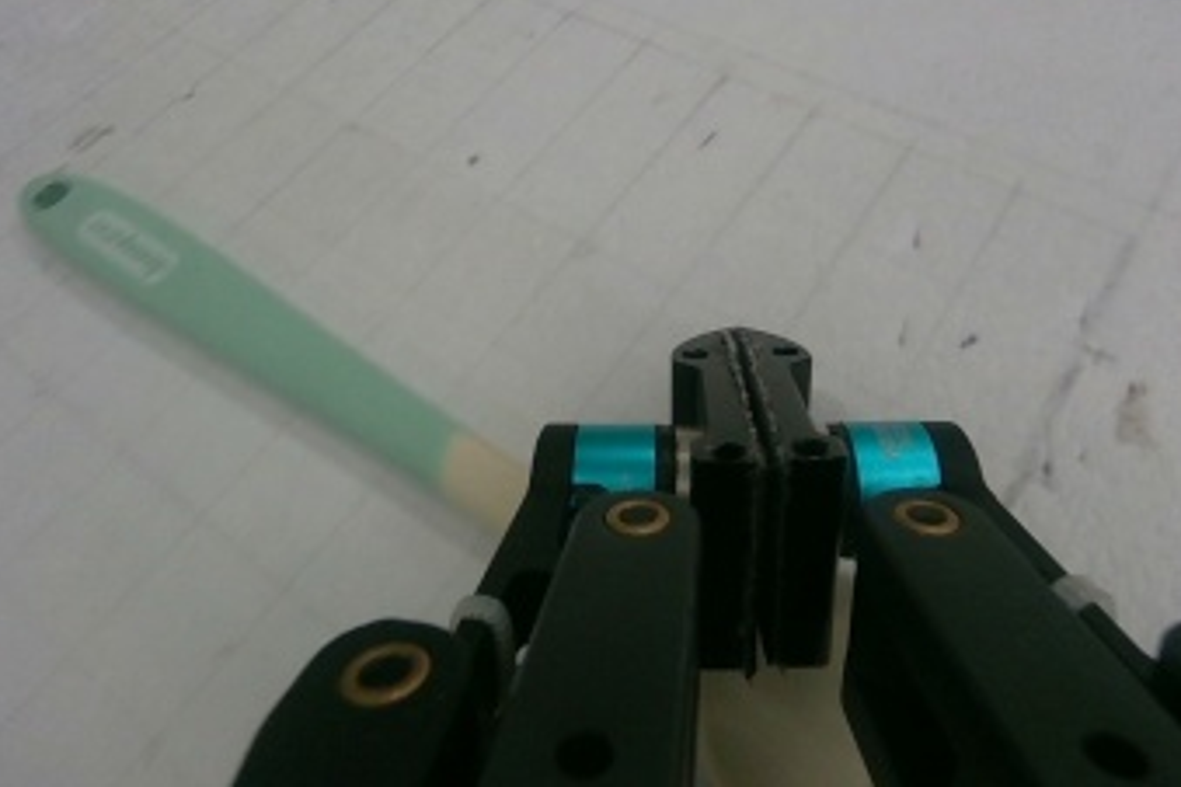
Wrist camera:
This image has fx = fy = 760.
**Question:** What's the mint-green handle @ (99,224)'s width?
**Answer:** I'd put it at 1.4 cm.

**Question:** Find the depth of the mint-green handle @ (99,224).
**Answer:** Looks like 14.4 cm.

